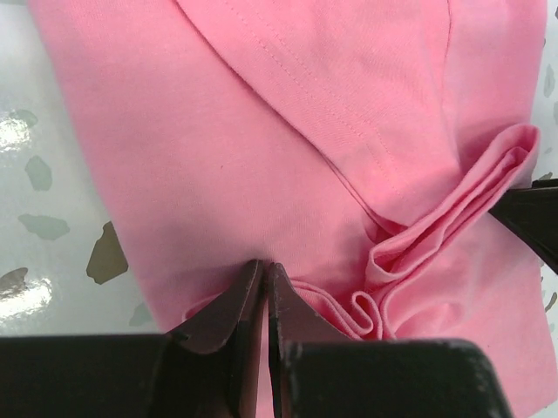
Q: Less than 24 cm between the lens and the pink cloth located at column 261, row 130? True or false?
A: True.
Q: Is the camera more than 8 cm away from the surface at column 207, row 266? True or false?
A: True.
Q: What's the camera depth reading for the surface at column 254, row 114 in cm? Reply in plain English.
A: The surface at column 254, row 114 has a depth from the camera of 12.9 cm.
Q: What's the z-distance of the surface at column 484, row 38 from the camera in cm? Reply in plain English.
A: The photo places the surface at column 484, row 38 at a depth of 16.8 cm.
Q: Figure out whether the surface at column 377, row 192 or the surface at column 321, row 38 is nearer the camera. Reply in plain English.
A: Looking at the surface at column 321, row 38 and the surface at column 377, row 192, what sits nearer the lens is the surface at column 321, row 38.
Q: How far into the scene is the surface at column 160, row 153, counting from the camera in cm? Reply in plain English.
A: The depth at the surface at column 160, row 153 is 11.9 cm.
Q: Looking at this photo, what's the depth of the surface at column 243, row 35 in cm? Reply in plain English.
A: From the viewpoint of this photo, the surface at column 243, row 35 is 11.8 cm away.
